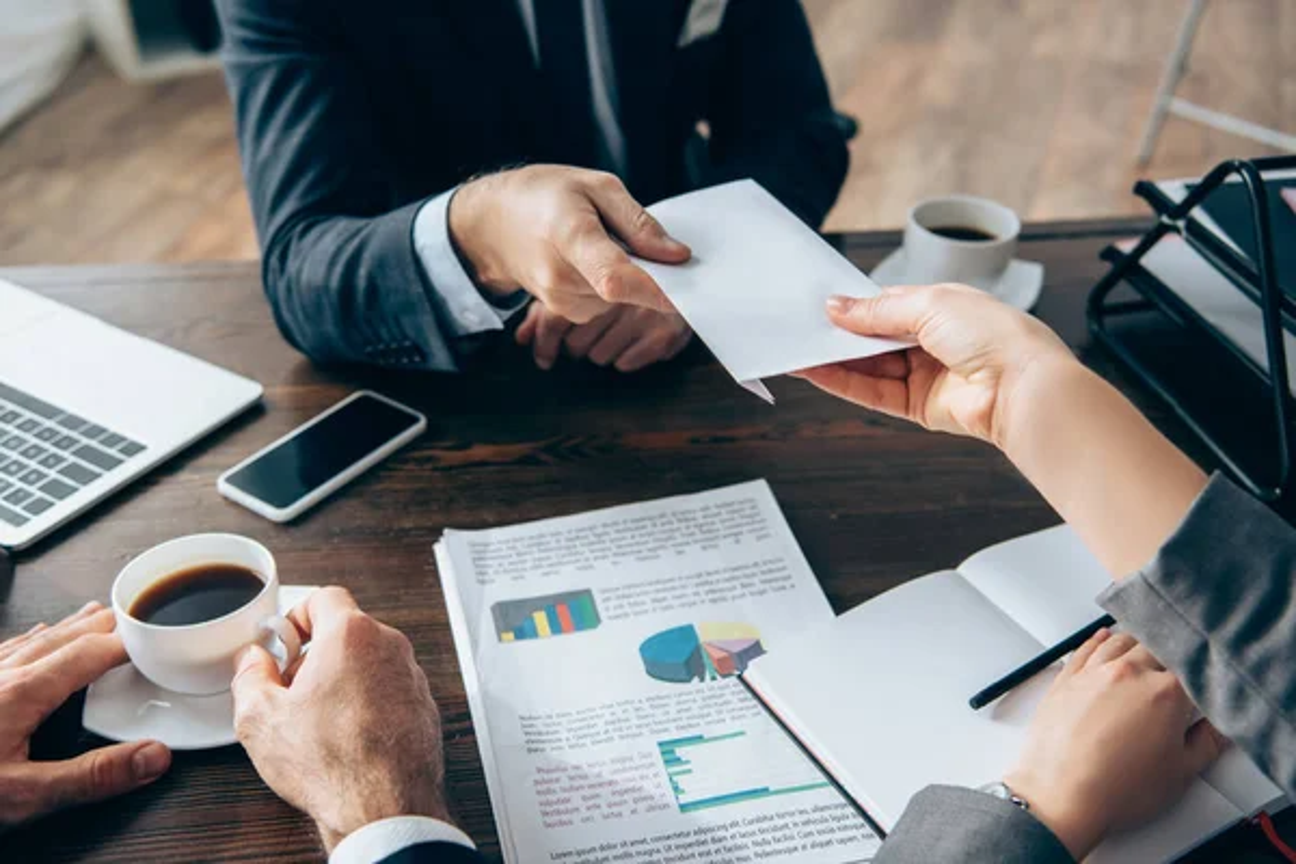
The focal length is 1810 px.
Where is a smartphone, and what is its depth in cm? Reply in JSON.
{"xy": [320, 456], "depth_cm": 110.2}
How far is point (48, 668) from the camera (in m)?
0.918
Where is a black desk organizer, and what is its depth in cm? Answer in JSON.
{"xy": [1191, 320], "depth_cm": 116.6}
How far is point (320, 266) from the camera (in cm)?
117.4
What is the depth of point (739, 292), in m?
0.985
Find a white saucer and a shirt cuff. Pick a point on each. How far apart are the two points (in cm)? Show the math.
White saucer: at (165, 707), depth ≈ 93.1 cm
Shirt cuff: at (456, 277), depth ≈ 114.1 cm
Offset in the image plane ≈ 27.1 cm
Depth offset = 114.1 − 93.1 = 21.0 cm
Straight-line distance = √(offset in the image plane² + depth offset²) = √(27.1² + 21.0²) = 34.3 cm
